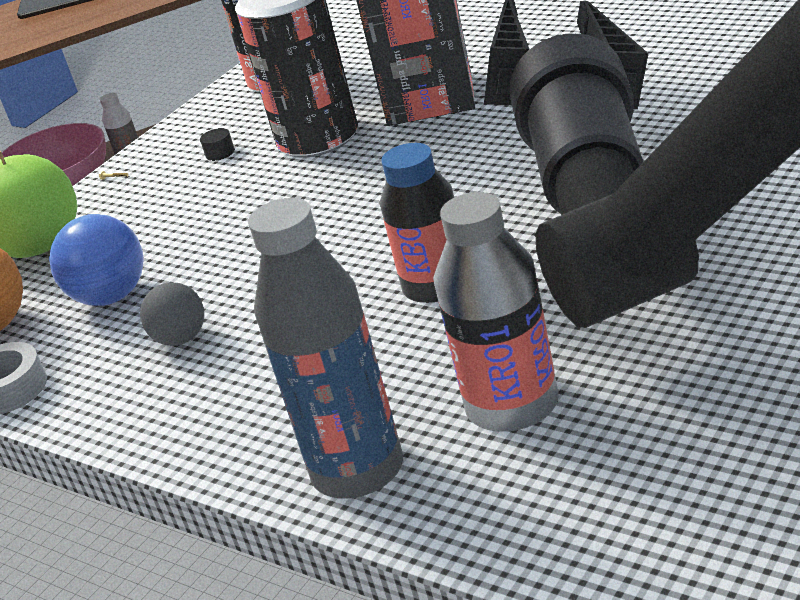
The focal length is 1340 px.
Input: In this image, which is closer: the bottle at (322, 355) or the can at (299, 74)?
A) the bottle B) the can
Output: A
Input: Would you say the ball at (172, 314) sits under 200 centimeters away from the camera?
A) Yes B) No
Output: A
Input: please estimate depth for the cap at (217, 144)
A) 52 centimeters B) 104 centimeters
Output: B
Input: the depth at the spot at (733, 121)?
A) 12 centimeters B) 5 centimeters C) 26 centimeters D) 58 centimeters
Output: D
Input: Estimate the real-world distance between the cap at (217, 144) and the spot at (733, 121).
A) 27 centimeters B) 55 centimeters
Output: B
